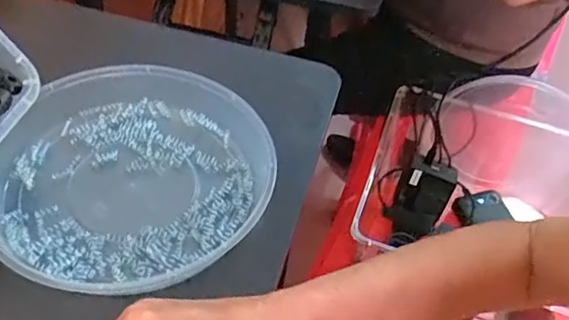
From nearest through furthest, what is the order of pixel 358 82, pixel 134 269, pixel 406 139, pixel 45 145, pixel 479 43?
1. pixel 134 269
2. pixel 45 145
3. pixel 406 139
4. pixel 479 43
5. pixel 358 82

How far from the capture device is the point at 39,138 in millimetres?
495

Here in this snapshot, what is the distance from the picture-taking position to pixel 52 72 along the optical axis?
2.304ft

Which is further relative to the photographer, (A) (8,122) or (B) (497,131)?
(B) (497,131)

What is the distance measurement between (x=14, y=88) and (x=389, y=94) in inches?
29.50

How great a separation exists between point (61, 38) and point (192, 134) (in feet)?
0.870

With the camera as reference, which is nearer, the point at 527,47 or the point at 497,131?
the point at 497,131

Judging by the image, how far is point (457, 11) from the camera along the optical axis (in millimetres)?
895

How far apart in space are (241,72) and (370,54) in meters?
0.412

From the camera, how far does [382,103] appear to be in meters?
1.097

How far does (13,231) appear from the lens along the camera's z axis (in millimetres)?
427

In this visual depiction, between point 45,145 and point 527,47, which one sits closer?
point 45,145

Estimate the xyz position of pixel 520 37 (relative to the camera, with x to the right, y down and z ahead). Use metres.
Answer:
(0.378, -0.198, 0.913)

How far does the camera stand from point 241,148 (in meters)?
0.512

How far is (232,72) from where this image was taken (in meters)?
0.672

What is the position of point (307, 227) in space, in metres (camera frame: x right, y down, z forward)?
(0.059, 0.178, 1.475)

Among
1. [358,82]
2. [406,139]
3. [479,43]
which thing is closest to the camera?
[406,139]

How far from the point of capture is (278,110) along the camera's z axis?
693mm

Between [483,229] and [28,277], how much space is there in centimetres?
31.7

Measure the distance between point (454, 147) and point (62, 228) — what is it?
0.624 meters

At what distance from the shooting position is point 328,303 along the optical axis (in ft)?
1.102

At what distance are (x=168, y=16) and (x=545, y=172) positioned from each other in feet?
2.116

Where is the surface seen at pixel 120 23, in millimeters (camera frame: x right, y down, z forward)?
(-191, -159, 652)
